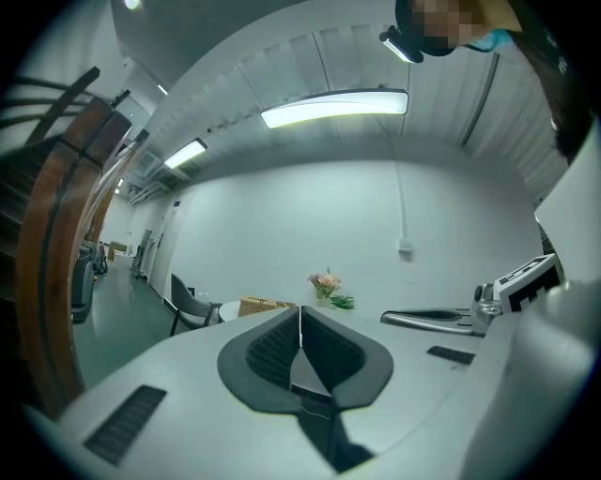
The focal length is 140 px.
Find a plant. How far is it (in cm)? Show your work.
Location: (343, 302)
Edges: (330, 300), (354, 303)
Apparent size = sqrt((354 - 330)^2 + (303 - 300)^2) = 24 px
Real size: about 15.9 cm
Distance = focal length * real size / apparent size = 140 * 15.9 / 24 = 92.8 cm
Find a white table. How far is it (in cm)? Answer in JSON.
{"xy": [225, 311], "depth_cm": 66.1}
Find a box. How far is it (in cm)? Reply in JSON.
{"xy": [266, 305], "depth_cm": 65.6}
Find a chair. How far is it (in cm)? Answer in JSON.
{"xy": [188, 305], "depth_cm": 90.0}
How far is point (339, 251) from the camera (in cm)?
112.9
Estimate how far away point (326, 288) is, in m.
0.933
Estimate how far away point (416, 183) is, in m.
1.045
